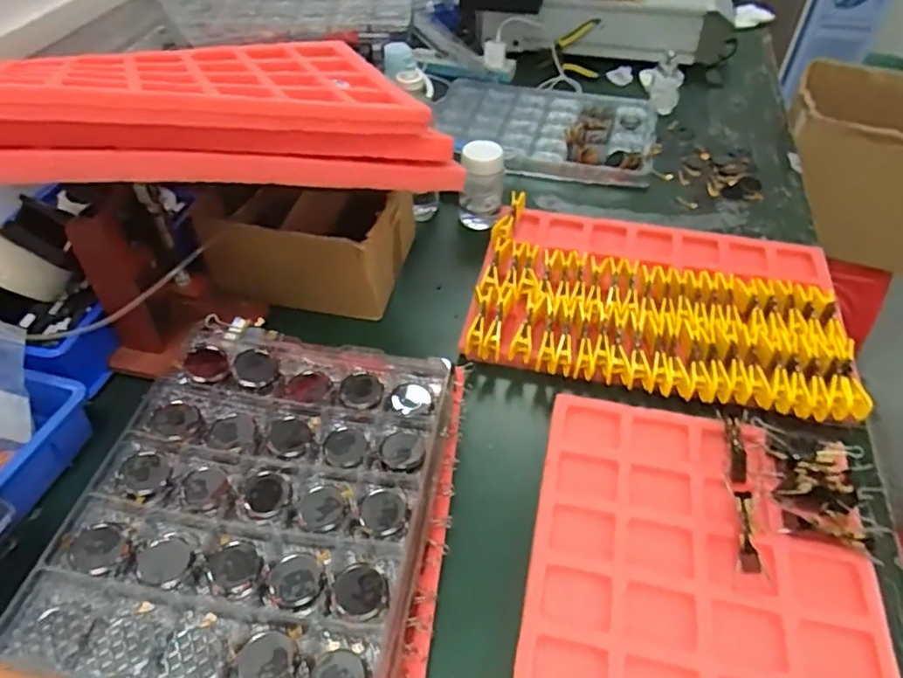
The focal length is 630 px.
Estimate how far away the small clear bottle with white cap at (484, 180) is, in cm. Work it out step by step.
Edges: (483, 140), (480, 231)
Physical span ≈ 14.7 cm
Span in pixels = √((483 − 480)² + (231 − 140)²) = 91 px
Distance = focal length × physical span / span in pixels = 630 × 14.7 / 91 = 101.8 cm
